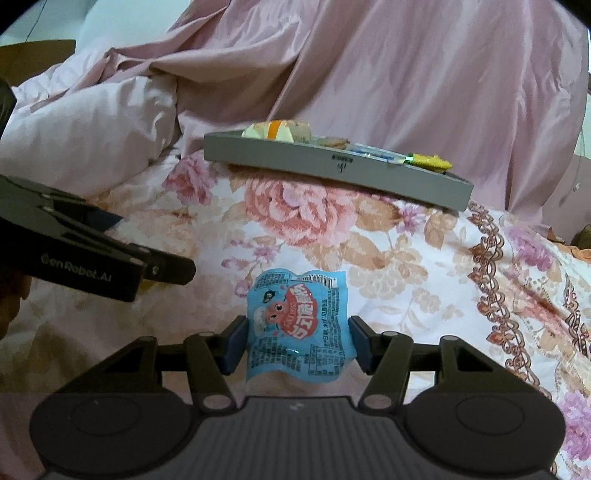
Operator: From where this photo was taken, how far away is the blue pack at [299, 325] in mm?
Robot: ~126 millimeters
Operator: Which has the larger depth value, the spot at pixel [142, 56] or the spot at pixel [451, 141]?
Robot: The spot at pixel [451, 141]
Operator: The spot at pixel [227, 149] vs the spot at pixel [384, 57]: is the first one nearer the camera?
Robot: Yes
